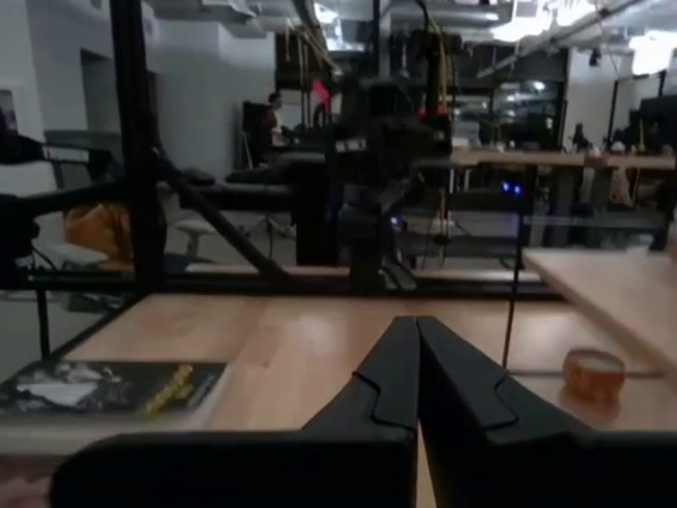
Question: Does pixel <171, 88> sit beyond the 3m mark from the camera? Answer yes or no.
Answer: Yes.

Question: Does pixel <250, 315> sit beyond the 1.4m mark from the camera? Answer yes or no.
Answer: No.

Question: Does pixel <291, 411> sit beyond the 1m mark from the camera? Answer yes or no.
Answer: No.

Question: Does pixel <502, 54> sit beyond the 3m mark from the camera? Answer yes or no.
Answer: Yes.

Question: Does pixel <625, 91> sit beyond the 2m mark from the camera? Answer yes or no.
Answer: Yes.

